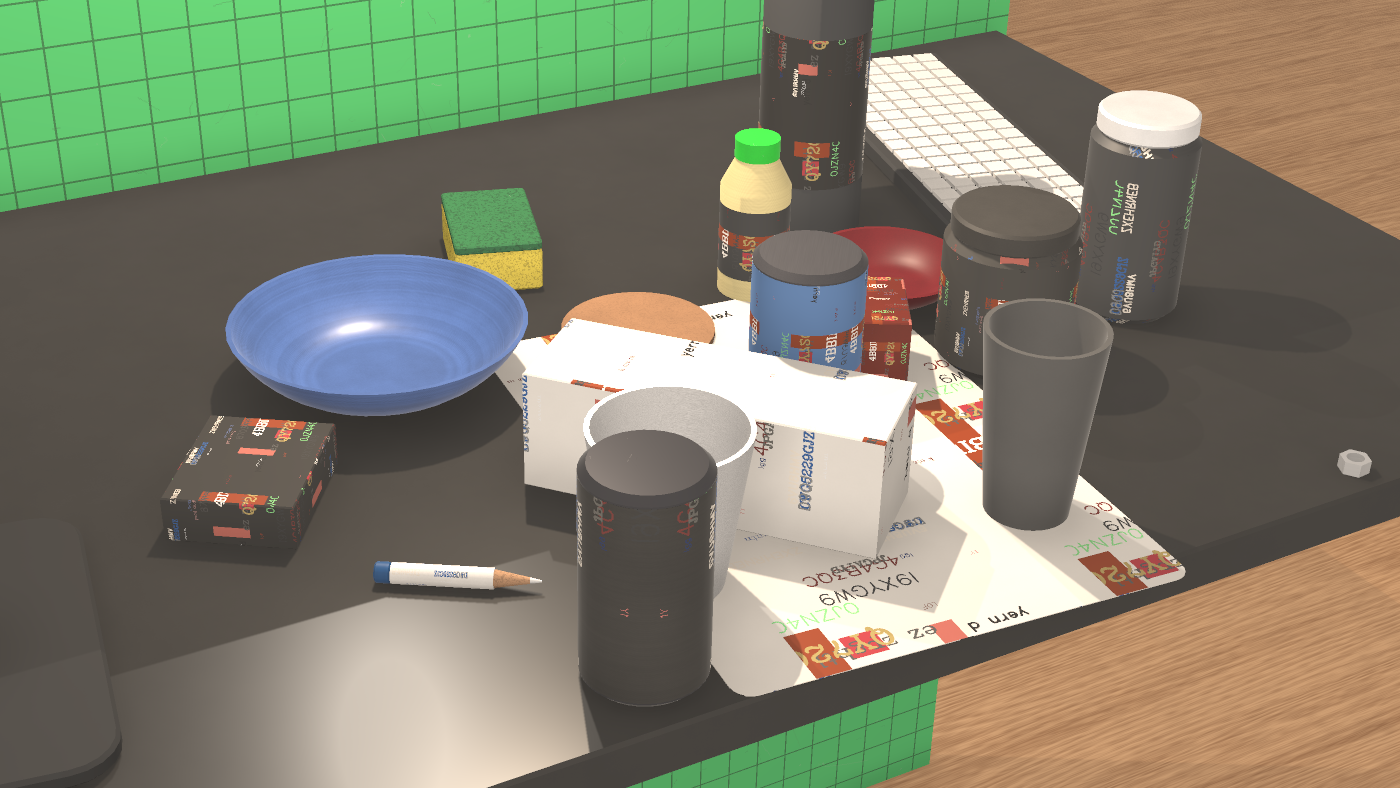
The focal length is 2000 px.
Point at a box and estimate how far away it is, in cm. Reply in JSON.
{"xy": [798, 409], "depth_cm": 107.3}
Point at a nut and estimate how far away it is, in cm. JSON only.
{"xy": [1354, 463], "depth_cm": 116.3}
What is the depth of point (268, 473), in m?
1.091
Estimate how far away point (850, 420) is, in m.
1.065
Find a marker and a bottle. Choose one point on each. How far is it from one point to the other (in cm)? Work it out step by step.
Marker: pixel (446, 575), depth ≈ 104.3 cm
Bottle: pixel (750, 207), depth ≈ 130.5 cm
Offset across the image ≈ 27.3 cm
Depth offset = 130.5 − 104.3 = 26.2 cm
Distance = √(offset across the image² + depth offset²) = √(27.3² + 26.2²) = 37.8 cm
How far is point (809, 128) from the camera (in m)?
1.380
